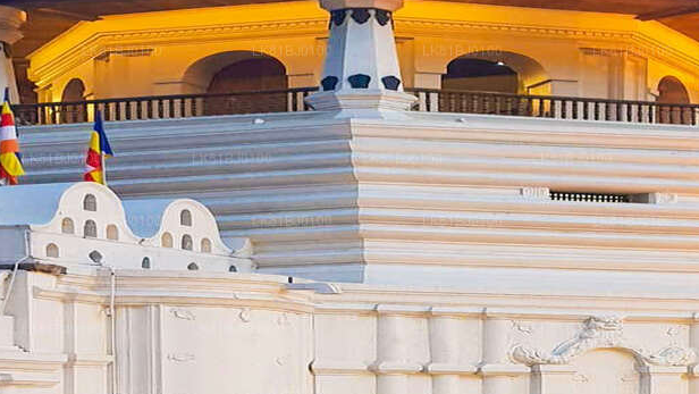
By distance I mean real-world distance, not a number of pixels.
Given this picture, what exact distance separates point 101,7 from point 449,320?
21.3 feet

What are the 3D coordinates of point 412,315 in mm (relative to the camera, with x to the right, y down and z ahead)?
(725, 1358, 22725)

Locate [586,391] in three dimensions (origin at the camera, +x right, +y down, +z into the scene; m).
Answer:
(2.78, 2.28, 23.18)

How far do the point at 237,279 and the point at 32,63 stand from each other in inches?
392

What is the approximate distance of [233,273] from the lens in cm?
2065

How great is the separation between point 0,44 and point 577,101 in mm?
7371

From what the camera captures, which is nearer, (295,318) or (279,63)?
(295,318)

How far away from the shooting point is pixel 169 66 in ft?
86.6

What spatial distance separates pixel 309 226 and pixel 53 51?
6729 millimetres

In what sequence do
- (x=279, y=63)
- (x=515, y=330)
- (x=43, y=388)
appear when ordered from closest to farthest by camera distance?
(x=43, y=388) → (x=515, y=330) → (x=279, y=63)

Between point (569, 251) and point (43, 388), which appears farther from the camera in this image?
point (569, 251)

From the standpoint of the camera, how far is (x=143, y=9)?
25929mm

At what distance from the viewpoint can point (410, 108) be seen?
23972 mm

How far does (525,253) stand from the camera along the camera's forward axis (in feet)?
77.0

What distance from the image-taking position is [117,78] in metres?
26.7

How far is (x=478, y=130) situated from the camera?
23.4 meters

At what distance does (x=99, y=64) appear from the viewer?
27.0 m

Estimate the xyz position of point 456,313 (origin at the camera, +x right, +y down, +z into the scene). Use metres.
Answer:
(1.24, 1.35, 22.78)

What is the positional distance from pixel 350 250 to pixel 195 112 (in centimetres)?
362

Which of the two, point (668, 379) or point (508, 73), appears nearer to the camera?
point (668, 379)

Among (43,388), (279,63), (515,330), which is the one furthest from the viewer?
(279,63)

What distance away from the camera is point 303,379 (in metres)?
22.2

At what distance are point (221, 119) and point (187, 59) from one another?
7.91 ft
